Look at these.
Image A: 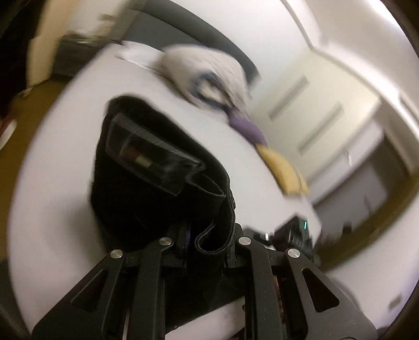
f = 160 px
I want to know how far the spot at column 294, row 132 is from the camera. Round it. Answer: 2.6 meters
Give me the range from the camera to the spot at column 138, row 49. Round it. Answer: 1.2 meters
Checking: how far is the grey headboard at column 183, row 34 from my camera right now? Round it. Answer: 1.4 meters
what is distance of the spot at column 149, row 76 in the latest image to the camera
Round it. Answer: 1.1 meters
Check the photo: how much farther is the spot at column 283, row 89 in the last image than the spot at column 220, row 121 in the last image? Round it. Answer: 1.3 meters
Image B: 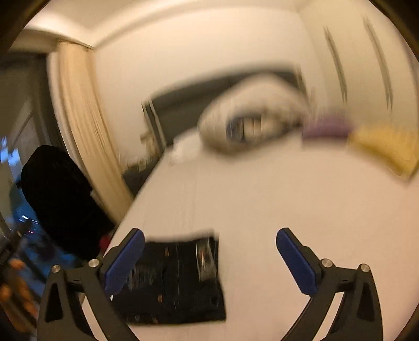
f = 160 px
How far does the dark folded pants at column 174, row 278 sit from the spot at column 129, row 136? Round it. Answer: 2.1 meters
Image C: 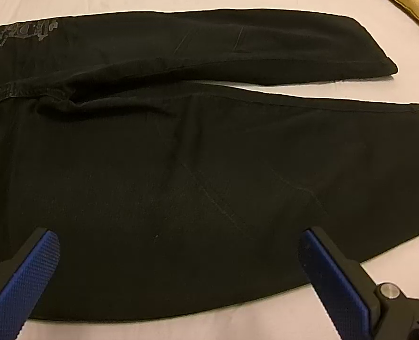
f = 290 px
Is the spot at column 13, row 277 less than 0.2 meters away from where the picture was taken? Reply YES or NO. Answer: YES
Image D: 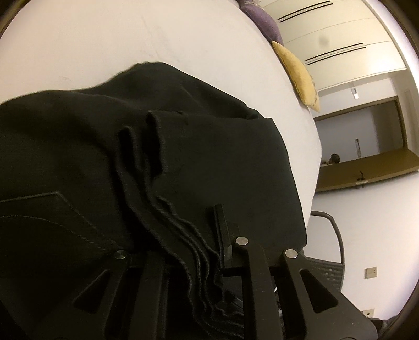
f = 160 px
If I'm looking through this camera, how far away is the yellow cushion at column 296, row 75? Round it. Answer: 0.7 meters
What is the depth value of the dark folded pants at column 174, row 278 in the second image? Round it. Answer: 0.3 meters
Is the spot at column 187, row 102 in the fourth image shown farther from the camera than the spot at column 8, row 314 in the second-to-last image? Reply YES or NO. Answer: YES
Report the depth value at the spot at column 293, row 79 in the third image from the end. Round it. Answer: 1.7 meters
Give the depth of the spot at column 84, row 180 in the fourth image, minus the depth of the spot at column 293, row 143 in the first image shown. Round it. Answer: -2.5 meters
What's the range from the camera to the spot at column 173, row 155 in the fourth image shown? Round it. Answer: 0.1 meters
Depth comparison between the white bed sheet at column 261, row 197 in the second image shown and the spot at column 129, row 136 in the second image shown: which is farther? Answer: the spot at column 129, row 136 in the second image shown
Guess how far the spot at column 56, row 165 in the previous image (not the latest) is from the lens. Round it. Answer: 0.2 meters
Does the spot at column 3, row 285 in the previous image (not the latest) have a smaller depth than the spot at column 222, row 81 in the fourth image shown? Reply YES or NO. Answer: YES
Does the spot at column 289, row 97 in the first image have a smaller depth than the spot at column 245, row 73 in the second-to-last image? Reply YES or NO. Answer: NO
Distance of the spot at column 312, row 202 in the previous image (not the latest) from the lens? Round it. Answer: 0.2 meters
